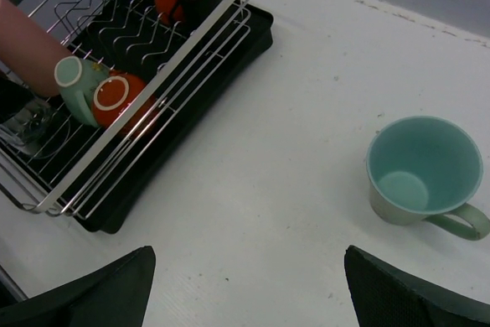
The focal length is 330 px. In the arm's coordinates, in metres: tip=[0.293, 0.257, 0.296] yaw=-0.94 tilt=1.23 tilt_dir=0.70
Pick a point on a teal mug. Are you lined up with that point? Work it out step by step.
Teal mug: at (424, 171)
Going straight down, the gripper lands at: (295, 295)
Offset right in the image ≈ 0.164 m
Offset up in the image ≈ 0.138 m
Image right, in the arm's axes = (cos(yaw), sin(yaw)) = (cos(-0.94), sin(-0.94)) = (0.590, -0.808)
Image up, in the arm's axes = (-sin(yaw), cos(yaw)) = (0.808, 0.590)
Move = offset right × image right + offset up × image up = 0.164 × (0.590, -0.808) + 0.138 × (0.808, 0.590) = (0.208, -0.051) m
Target = tip + move = (0.293, 0.257) + (0.208, -0.051) = (0.501, 0.206) m
Distance to move = √(0.208² + (-0.051)²) = 0.214 m
Lined up (within 0.02 m)? 0.214 ≥ 0.02, so no
